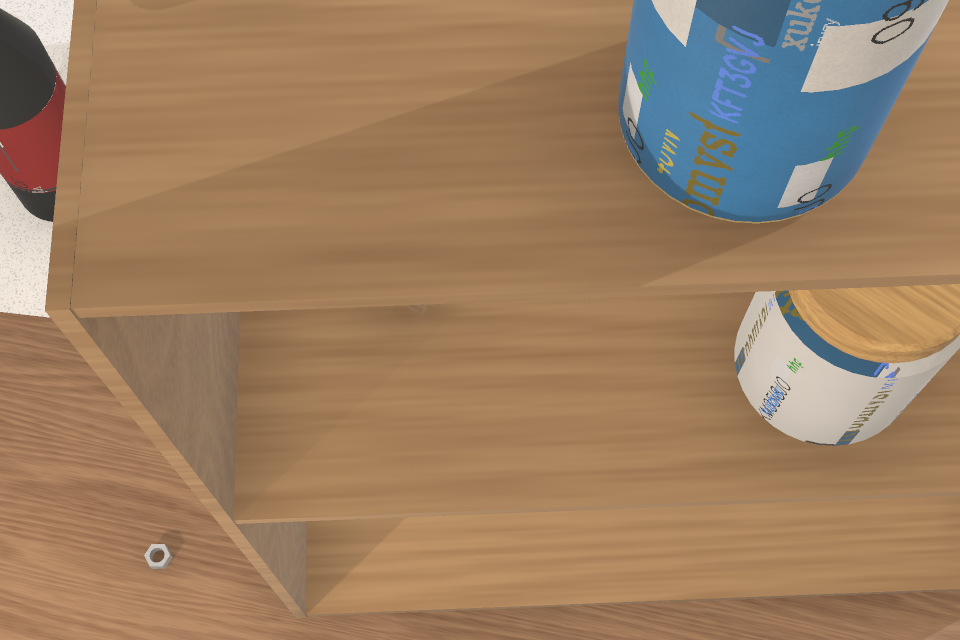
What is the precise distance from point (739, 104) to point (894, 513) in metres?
0.532

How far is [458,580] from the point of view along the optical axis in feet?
2.449

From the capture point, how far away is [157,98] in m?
0.352

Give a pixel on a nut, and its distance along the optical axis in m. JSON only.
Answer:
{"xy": [151, 553], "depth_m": 0.756}

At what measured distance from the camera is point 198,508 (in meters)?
0.770

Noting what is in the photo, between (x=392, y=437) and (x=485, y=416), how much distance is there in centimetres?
4.0

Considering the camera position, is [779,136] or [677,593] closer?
[779,136]

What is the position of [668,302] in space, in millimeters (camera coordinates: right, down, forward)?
(81, -8, 569)

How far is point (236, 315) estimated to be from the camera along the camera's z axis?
56.1 cm

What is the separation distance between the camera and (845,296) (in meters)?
0.453

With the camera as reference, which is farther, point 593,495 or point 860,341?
point 593,495

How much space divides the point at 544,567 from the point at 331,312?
25.1 centimetres

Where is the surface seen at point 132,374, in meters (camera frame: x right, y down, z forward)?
(-0.102, 0.016, 0.387)

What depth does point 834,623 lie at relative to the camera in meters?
0.742

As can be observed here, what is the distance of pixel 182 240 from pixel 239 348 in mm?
231

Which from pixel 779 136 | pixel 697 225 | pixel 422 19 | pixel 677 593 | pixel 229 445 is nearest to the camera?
pixel 779 136

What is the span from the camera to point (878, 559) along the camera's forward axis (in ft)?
2.456

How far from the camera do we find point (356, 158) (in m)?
0.345
